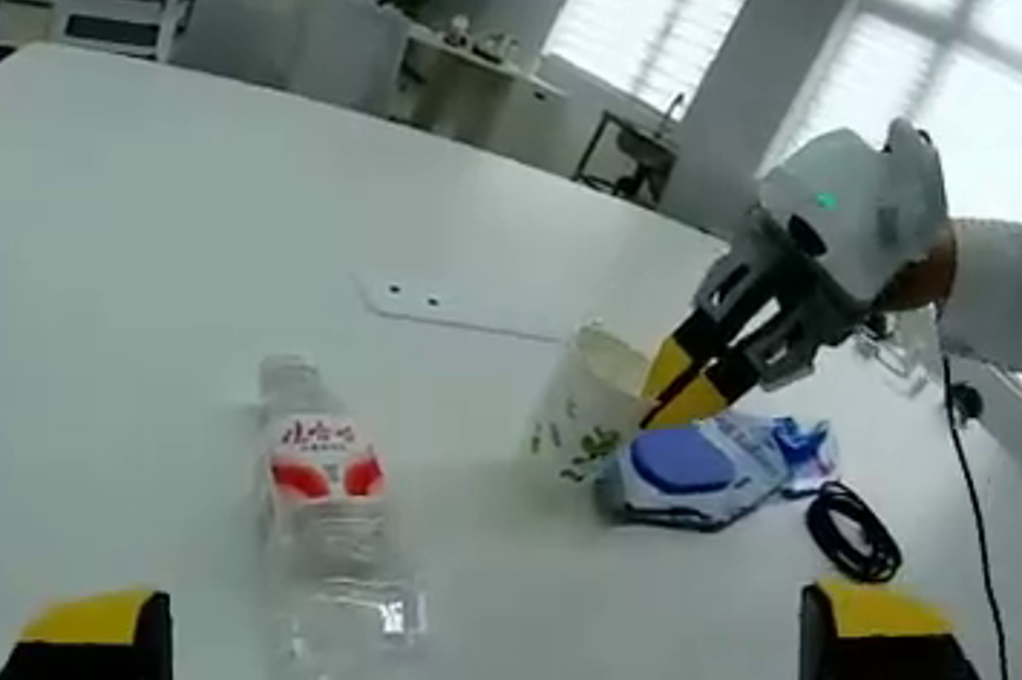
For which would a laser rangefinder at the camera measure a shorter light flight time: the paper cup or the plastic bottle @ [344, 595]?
the plastic bottle
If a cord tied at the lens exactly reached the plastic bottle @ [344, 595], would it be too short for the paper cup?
yes
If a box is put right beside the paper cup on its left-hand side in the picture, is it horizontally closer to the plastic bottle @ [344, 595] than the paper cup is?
yes
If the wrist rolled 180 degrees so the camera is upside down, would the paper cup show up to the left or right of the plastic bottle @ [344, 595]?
left
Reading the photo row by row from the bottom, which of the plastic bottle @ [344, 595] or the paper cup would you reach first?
the plastic bottle
